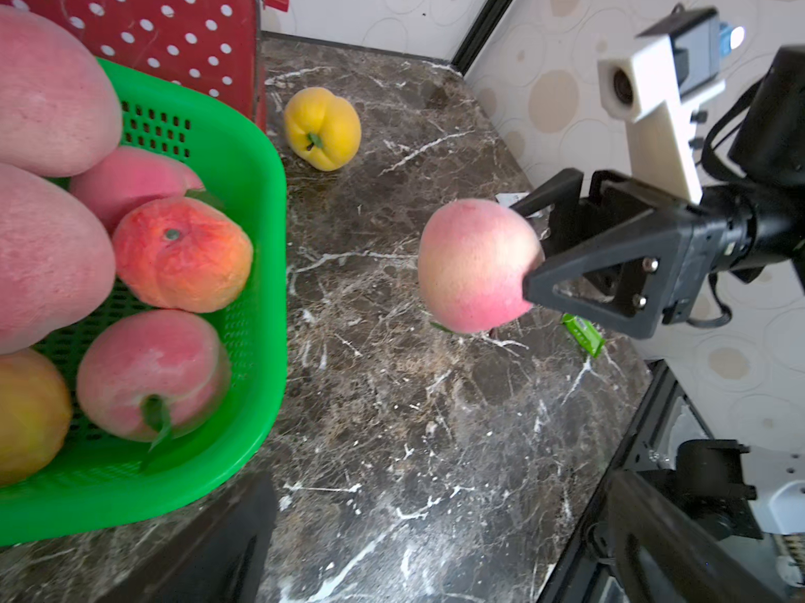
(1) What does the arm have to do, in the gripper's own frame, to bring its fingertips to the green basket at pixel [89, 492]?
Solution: 15.6 cm left, then 5.6 cm down, then 3.8 cm forward.
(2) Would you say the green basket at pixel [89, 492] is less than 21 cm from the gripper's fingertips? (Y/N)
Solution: Y.
